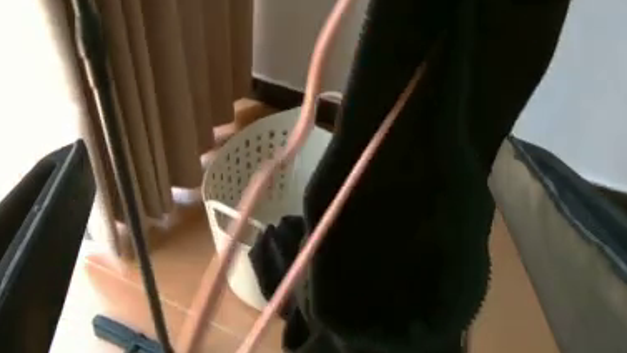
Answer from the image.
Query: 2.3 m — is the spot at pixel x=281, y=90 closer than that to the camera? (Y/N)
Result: Y
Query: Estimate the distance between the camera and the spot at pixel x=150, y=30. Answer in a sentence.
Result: The camera is separated from the spot at pixel x=150, y=30 by 1.17 m.
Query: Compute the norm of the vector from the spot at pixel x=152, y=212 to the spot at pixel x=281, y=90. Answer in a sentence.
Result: The direct distance between the spot at pixel x=152, y=212 and the spot at pixel x=281, y=90 works out to 0.64 m.
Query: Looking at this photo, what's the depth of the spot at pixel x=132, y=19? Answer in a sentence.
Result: Measured from the camera, the spot at pixel x=132, y=19 is 1.08 m away.
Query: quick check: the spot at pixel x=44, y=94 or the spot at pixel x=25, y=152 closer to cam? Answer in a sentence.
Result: In this photo, of the spot at pixel x=44, y=94 and the spot at pixel x=25, y=152, the one closer to the camera is the spot at pixel x=44, y=94.
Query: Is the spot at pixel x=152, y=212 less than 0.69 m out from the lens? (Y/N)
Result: N
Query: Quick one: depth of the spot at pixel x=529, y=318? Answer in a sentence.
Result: The estimated depth of the spot at pixel x=529, y=318 from the camera is 1.30 m.
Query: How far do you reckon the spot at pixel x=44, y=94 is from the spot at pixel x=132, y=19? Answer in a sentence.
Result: Going straight from the spot at pixel x=44, y=94 to the spot at pixel x=132, y=19 covers 0.24 m.
